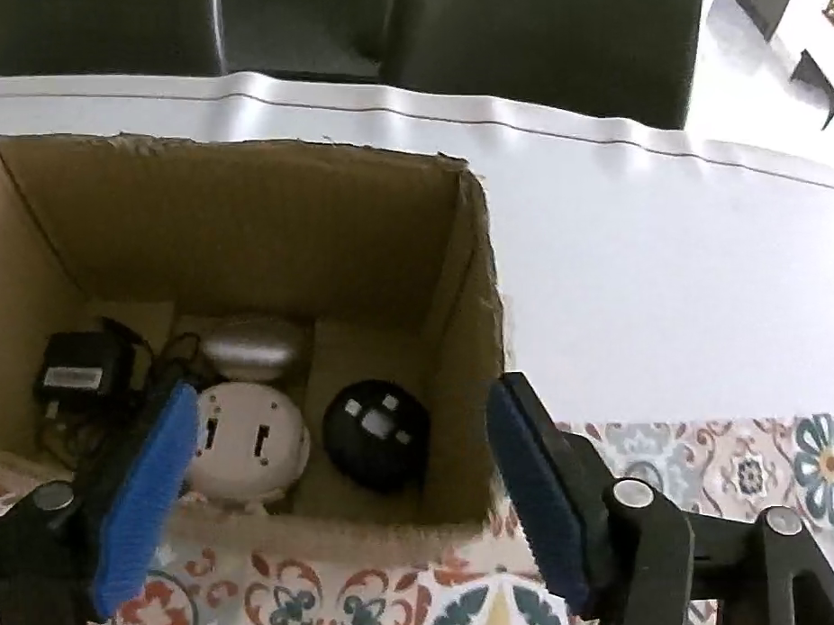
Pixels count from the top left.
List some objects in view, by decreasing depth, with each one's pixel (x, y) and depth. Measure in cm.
- silver computer mouse: [246, 348]; 30.1 cm
- black power adapter: [89, 372]; 28.1 cm
- black round device: [376, 432]; 27.0 cm
- white round device: [253, 445]; 26.2 cm

